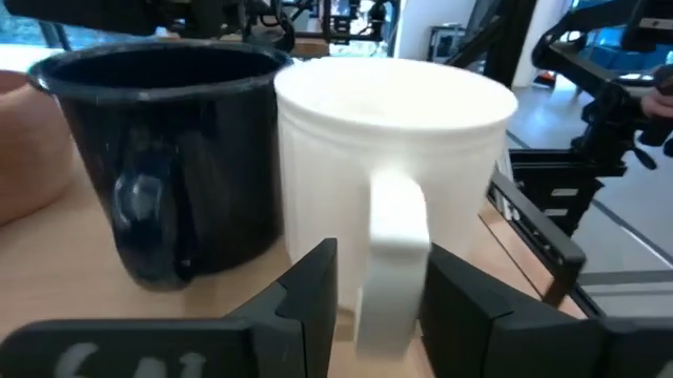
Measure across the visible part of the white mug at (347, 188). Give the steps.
Actual size ≈ 7.0 cm
Edges: (281, 166), (470, 230)
Size in the image = √((470 - 281)² + (230 - 166)²) = 200 px
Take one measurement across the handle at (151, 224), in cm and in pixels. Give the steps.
Actual size ≈ 4.6 cm
Edges: (141, 152), (161, 289)
Size in the image = √((161 - 141)² + (289 - 152)²) = 138 px
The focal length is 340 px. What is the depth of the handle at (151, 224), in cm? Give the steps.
Depth = focal length × actual size / size in the image = 340 × 4.6 / 138 = 11.3 cm
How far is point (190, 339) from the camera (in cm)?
3.5
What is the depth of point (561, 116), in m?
3.360
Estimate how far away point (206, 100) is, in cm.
11.4
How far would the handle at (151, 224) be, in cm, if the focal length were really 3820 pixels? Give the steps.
Depth = focal length × actual size / size in the image = 3820 × 4.6 / 138 = 127.3 cm
